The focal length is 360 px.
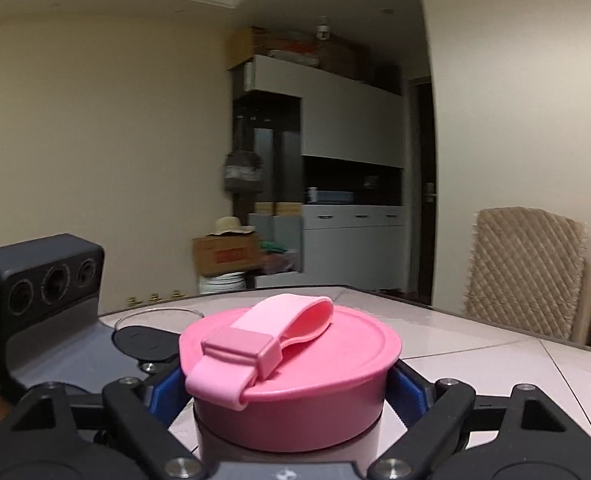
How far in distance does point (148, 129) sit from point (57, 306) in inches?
89.07

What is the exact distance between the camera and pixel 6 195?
163.7 centimetres

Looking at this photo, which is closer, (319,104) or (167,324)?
(167,324)

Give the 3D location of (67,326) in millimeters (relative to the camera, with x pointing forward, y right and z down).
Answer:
(172, -131, 46)

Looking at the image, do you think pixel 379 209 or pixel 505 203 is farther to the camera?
pixel 379 209

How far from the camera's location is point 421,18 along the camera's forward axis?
209.0cm

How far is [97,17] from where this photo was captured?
1.811 meters

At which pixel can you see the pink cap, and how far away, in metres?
(301,389), 0.101 metres

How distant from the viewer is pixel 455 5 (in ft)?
3.937

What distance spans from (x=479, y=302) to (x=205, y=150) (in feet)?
6.465

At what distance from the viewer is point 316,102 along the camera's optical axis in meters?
2.475

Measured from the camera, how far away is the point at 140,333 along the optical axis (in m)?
0.209

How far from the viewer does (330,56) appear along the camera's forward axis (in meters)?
2.484

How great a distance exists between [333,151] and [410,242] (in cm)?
109.3

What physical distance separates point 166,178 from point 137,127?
0.399 meters

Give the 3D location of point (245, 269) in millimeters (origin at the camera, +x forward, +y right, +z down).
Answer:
(2261, -319, 182)

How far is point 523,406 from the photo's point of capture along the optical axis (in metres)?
0.075

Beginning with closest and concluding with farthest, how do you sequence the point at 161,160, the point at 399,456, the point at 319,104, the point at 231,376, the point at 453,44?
the point at 399,456 → the point at 231,376 → the point at 453,44 → the point at 161,160 → the point at 319,104
